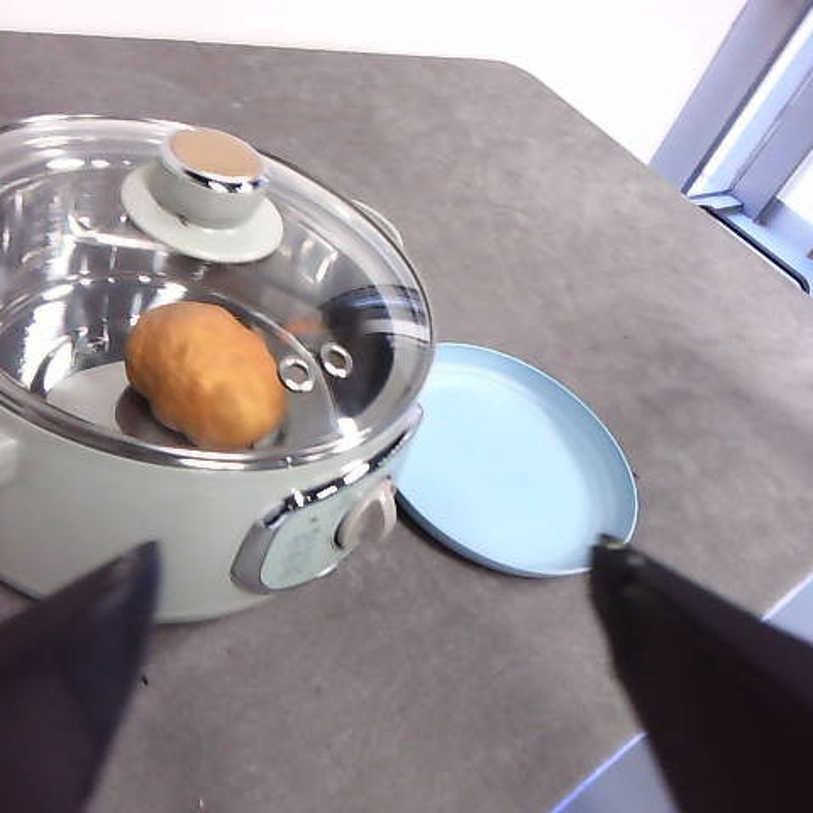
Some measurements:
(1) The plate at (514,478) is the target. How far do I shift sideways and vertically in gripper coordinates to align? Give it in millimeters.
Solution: The sideways and vertical offset from the gripper's axis to the plate at (514,478) is 93 millimetres right and 158 millimetres down.
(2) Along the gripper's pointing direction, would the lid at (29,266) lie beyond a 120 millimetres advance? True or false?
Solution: true
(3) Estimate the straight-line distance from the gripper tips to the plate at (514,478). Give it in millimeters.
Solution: Distance from the claw tips to the plate at (514,478) is estimated at 404 millimetres.
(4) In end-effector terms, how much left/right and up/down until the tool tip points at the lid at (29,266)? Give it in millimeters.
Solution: The planar move that aligns the end effector with the lid at (29,266) is 173 millimetres left and 3 millimetres up.
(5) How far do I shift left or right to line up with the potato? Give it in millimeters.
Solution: To be in line with the potato, the fingertips should slide 81 millimetres left.
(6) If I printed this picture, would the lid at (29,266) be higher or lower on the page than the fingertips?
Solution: The lid at (29,266) is higher in the picture.
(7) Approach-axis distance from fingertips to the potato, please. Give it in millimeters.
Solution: Ignoring sideways offset, the potato is ahead of the fingertips along the tool axis by 228 millimetres.
